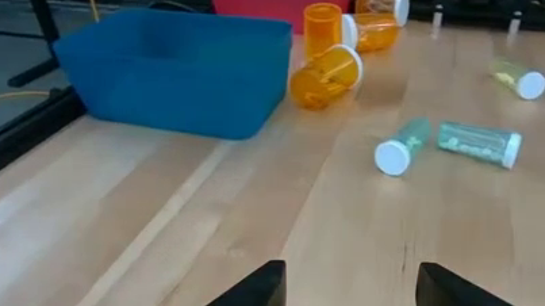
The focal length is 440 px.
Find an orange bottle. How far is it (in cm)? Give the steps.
Pixel: (329, 76)
Edge pixels: (293, 99), (358, 55)
Span in pixels = sqrt((358 - 293)^2 + (99 - 55)^2) = 78 px
Real span: about 8.0 cm
Depth = focal length * real span / span in pixels = 440 * 8.0 / 78 = 45.1 cm
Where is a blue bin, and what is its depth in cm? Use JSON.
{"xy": [181, 72], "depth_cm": 34.4}
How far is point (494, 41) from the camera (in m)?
0.59
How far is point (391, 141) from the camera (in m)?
0.33
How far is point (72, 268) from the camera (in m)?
0.26
